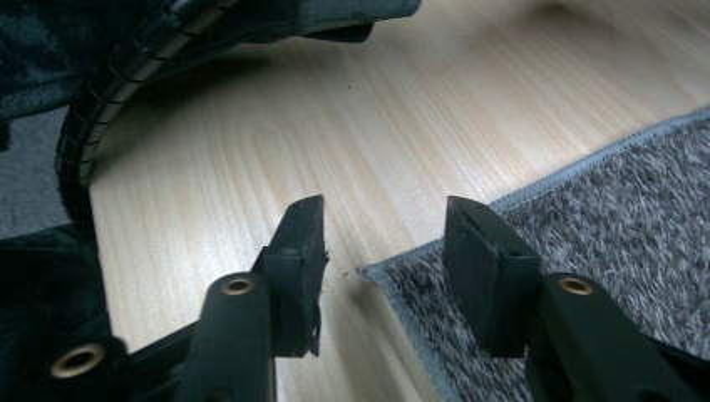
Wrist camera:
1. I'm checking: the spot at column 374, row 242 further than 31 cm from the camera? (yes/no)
No
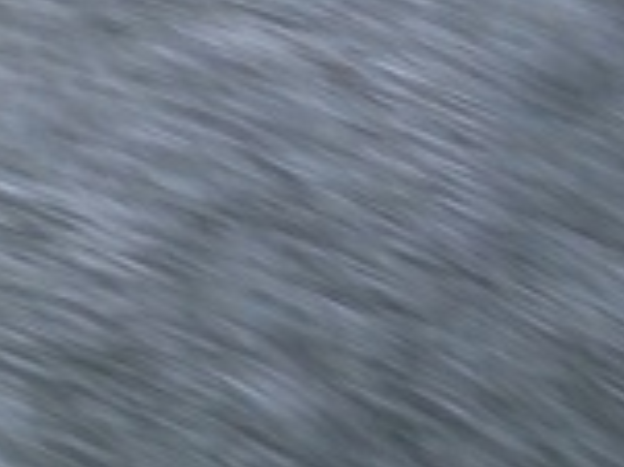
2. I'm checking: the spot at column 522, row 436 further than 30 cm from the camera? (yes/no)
No
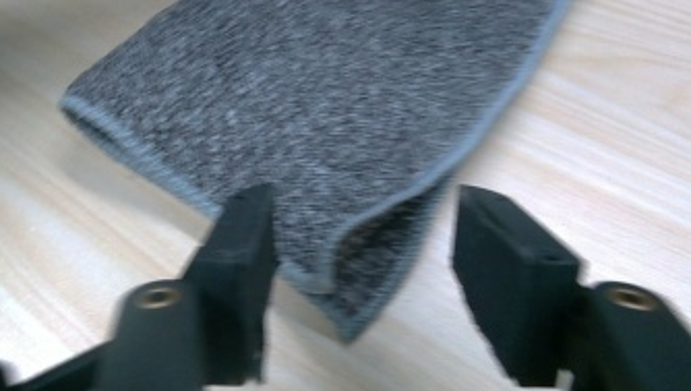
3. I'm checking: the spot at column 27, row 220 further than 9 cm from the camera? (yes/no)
Yes
